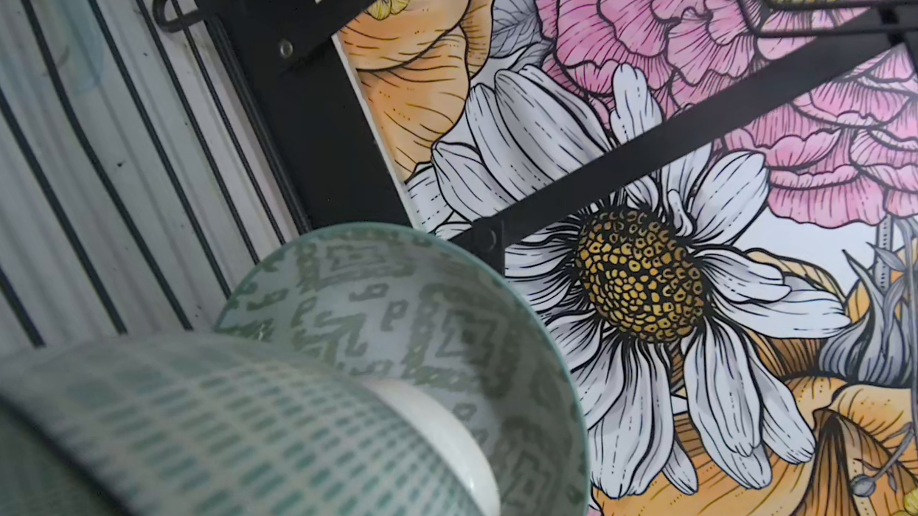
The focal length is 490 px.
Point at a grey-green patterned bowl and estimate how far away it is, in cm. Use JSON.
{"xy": [419, 328], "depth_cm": 17.8}
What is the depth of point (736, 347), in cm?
35.1
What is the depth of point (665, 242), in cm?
35.2
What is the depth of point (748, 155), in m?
0.328
